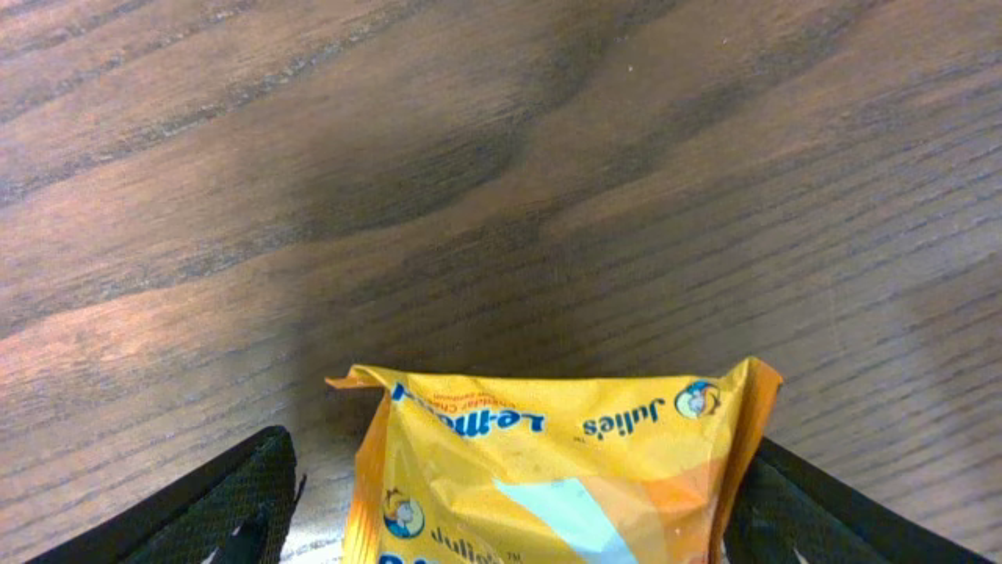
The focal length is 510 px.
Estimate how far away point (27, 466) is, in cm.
11.1
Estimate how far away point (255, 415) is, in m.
0.108
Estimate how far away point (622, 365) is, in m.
0.105
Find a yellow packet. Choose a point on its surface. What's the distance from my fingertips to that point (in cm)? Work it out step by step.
Where the fingertips would meet: pixel (495, 466), depth ≈ 9.5 cm
Yellow packet: pixel (520, 470), depth ≈ 7.9 cm
Forward = object depth − fingertip depth = 7.9 − 9.5 = -1.6 cm
Right of the fingertips ≈ 0.4 cm
Down from the fingertips ≈ -0.5 cm
Distance = √(forward² + right² + down²) = √((-1.6)² + 0.4² + (-0.5)²) = 1.7 cm
